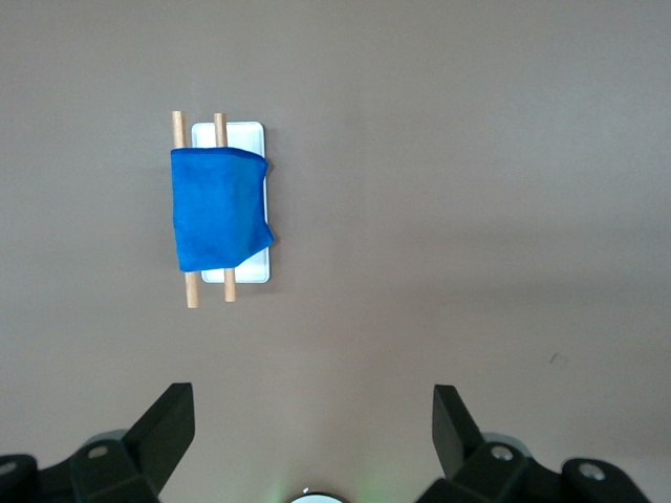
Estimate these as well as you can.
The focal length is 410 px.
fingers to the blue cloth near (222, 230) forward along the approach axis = 355 millimeters
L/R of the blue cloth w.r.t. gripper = Left
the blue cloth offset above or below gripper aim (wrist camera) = Up 64 millimeters
